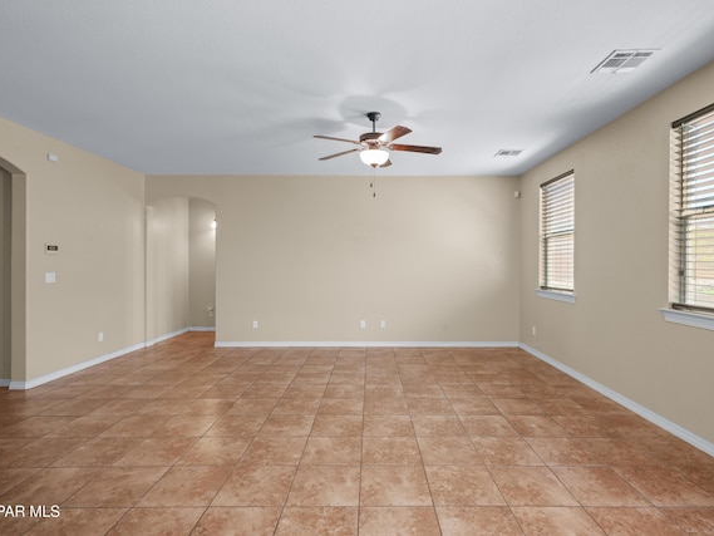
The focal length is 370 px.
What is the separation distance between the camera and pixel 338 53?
2.53 meters

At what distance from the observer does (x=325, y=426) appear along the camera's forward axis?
3.08 meters

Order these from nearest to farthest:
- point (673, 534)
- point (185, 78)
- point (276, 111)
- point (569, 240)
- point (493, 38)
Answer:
point (673, 534), point (493, 38), point (185, 78), point (276, 111), point (569, 240)

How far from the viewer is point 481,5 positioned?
2.02 m

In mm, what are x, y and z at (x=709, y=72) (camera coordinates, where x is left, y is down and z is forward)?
(-2470, -1370, 2504)

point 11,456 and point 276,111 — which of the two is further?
point 276,111

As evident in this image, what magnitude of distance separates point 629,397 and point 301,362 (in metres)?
3.74

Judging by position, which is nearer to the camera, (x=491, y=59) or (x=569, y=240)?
(x=491, y=59)

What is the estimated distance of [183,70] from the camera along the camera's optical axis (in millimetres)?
2811

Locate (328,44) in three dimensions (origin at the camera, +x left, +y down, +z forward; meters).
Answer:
(0.18, -1.44, 2.43)

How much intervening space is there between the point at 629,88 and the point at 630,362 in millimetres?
2358

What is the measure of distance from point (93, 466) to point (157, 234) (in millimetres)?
4661

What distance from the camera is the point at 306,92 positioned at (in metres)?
3.10

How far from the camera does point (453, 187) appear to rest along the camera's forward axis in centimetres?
598

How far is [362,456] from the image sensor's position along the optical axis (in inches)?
101

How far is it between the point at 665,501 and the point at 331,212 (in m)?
5.07

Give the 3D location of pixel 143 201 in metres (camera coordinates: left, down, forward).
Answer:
(3.40, -1.06, 6.15)

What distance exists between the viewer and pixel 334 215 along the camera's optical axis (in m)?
6.05

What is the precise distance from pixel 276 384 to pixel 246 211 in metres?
3.05

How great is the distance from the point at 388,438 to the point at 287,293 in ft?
11.9

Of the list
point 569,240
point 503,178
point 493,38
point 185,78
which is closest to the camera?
point 493,38

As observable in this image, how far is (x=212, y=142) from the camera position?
4.48m

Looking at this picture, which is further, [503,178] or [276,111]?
[503,178]
